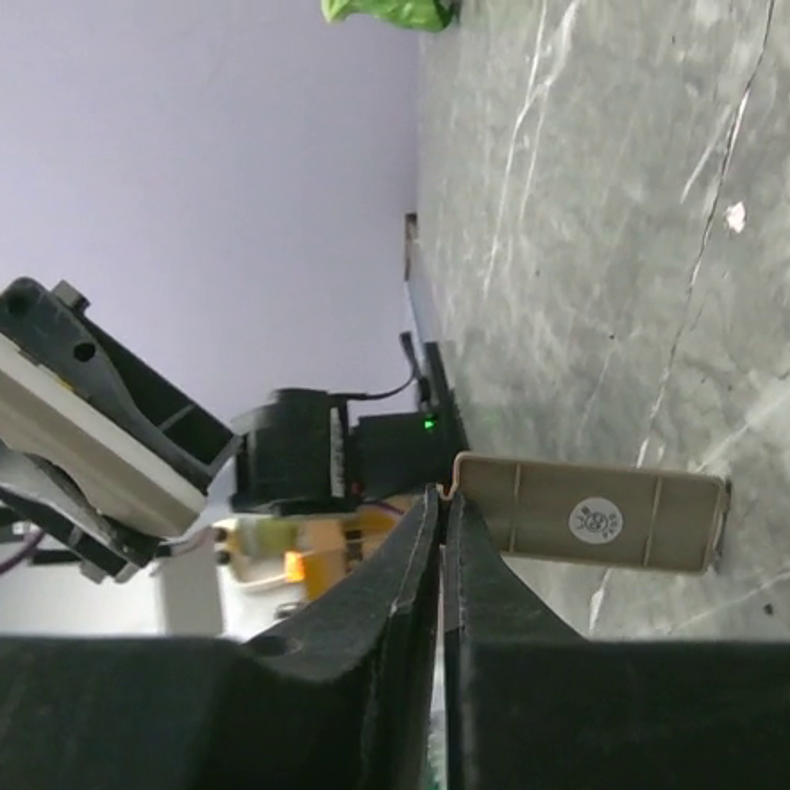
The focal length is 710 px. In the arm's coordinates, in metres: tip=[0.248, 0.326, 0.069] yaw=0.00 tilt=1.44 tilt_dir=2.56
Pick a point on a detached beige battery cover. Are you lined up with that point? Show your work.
Detached beige battery cover: pixel (572, 513)
Spot straight below the gripper: (539, 506)
Offset right in the picture ≈ 0.003 m
Offset up in the picture ≈ -0.001 m
Picture right, in the arm's axes = (cos(yaw), sin(yaw)) = (cos(0.00), sin(0.00)) = (1.000, 0.000)
Picture up, in the arm's axes = (-sin(yaw), cos(yaw)) = (0.000, 1.000)
Move = offset right * picture right + offset up * picture up = 0.003 * (1.000, 0.000) + (-0.001) * (0.000, 1.000) = (0.003, -0.001) m
Target = tip + move = (0.248, 0.326) + (0.003, -0.001) = (0.251, 0.325) m
Distance to move = sqrt(0.003^2 + (-0.001)^2) = 0.003 m
Lined up (within 0.02 m)? 0.003 < 0.02, so yes
